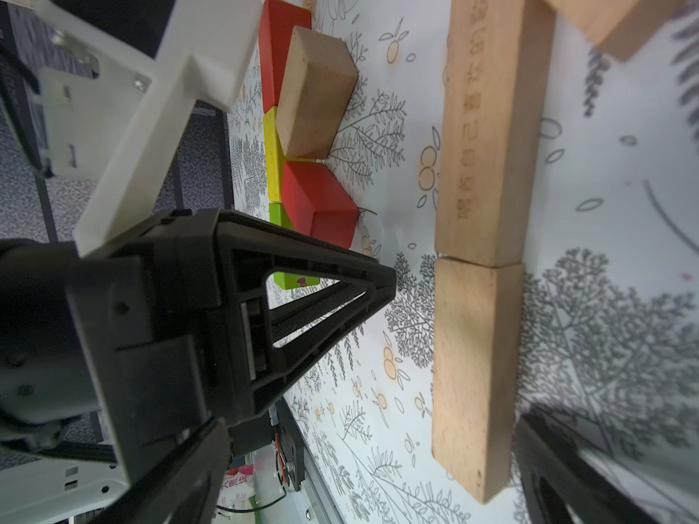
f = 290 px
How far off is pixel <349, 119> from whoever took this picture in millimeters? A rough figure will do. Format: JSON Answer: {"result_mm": 169}
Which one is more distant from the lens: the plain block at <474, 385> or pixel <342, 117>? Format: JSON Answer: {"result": "pixel <342, 117>"}
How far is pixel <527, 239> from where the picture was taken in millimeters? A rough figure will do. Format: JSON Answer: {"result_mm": 85}
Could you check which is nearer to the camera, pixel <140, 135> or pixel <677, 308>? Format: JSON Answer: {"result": "pixel <677, 308>"}
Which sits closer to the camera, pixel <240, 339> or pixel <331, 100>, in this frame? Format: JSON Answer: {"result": "pixel <240, 339>"}
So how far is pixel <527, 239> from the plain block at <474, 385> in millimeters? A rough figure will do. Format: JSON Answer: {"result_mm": 45}
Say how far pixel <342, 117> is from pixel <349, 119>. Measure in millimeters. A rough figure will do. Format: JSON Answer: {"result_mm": 9}
